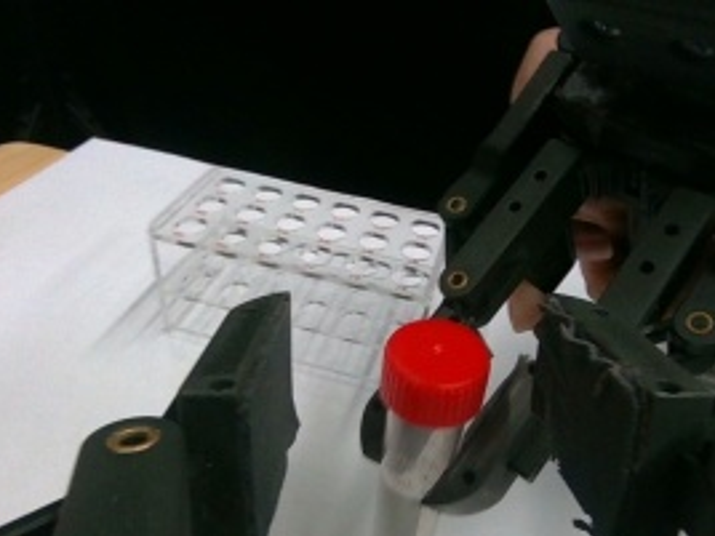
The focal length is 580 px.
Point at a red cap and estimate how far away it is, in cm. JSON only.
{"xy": [436, 369], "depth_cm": 11.1}
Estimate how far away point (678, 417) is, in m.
0.07
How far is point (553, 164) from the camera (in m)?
0.16
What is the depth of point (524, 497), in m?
0.28
